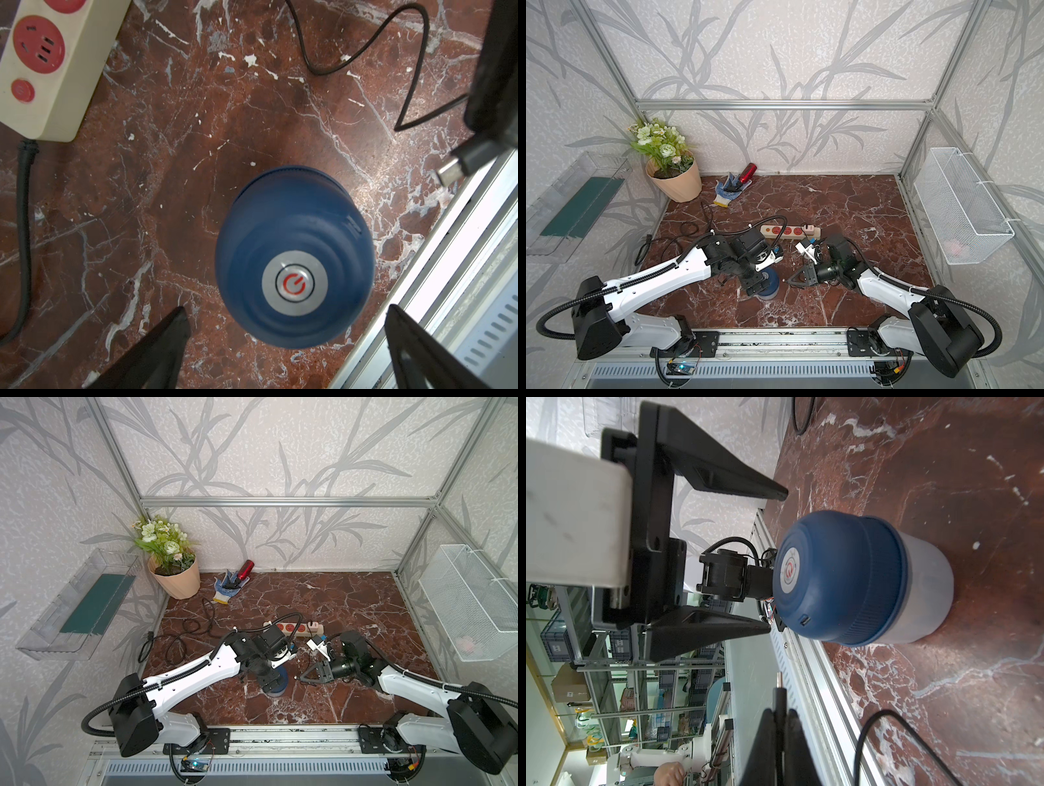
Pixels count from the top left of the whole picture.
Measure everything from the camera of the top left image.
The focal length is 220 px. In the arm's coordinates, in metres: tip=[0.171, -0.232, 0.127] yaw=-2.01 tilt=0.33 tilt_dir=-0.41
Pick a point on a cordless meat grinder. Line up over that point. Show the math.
Cordless meat grinder: at (293, 256)
Spot straight below the gripper: (284, 311)
Error right in the image ≈ 0.004 m
Error up in the image ≈ 0.025 m
Image right, in the arm's axes = (cos(yaw), sin(yaw)) = (cos(-2.01), sin(-2.01)) = (-0.425, -0.905)
Image up, in the arm's axes = (-sin(yaw), cos(yaw)) = (0.905, -0.425)
Move = error right · image right + error up · image up = 0.004 · (-0.425, -0.905) + 0.025 · (0.905, -0.425) = (0.021, -0.014) m
Goal = tip + move = (0.171, -0.232) + (0.021, -0.014) = (0.192, -0.246) m
Length of the move = √(0.021² + (-0.014)²) = 0.025 m
Lined up to begin with (within 0.02 m)? 0.025 ≥ 0.02, so no
